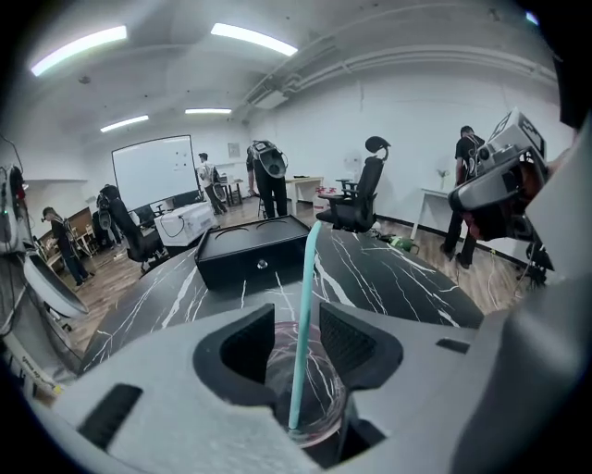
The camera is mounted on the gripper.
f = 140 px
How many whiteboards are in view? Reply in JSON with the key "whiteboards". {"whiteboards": 1}
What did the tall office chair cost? Can't tell from a photo
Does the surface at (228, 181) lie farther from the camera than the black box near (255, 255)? yes
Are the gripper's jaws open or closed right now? Partly open
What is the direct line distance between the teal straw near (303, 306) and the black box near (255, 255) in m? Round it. 0.2 m
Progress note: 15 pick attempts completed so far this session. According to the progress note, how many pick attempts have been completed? The note says 15 pick attempts have been completed.
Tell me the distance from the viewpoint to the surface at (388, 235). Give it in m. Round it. 1.5 m
